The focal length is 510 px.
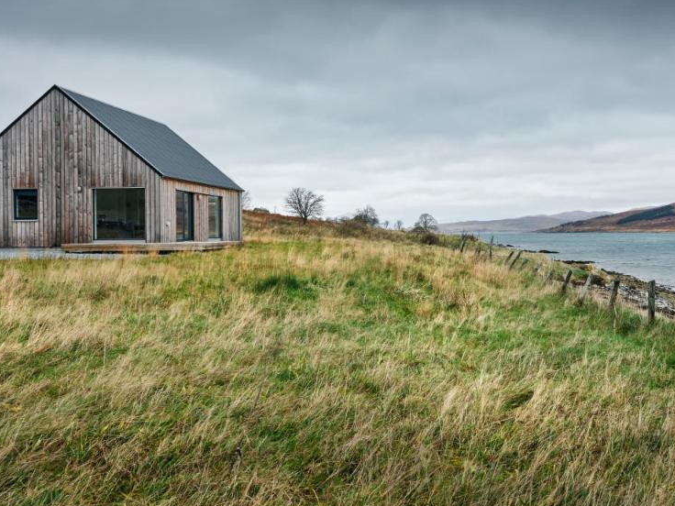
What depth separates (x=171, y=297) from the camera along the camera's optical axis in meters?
11.2

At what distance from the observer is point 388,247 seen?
82.3ft

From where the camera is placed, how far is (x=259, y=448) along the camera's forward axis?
13.7ft

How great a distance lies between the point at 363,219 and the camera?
56.7 metres

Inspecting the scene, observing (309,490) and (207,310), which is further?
(207,310)

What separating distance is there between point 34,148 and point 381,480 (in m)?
23.1

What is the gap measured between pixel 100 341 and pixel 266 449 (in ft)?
14.2

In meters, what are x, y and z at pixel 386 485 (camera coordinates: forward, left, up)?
(3.51, -0.35, -1.57)

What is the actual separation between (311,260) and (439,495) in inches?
544

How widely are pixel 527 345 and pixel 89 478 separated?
6429mm

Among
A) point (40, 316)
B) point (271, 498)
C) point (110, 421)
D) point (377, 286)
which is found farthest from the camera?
point (377, 286)

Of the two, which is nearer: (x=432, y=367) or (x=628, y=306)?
(x=432, y=367)

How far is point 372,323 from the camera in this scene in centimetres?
977

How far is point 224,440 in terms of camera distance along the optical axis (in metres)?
4.39

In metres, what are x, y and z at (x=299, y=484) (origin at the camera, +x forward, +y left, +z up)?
(3.63, 0.24, -1.58)

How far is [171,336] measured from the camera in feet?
26.4

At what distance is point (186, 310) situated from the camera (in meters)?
10.0

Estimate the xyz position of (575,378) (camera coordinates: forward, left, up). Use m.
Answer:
(6.17, -3.00, -1.57)

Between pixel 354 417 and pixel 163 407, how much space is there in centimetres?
182

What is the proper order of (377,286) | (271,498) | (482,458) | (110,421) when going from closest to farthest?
(271,498) → (482,458) → (110,421) → (377,286)

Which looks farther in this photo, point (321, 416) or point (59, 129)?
point (59, 129)

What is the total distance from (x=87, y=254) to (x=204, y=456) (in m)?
17.6

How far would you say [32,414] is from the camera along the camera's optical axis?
15.9 feet
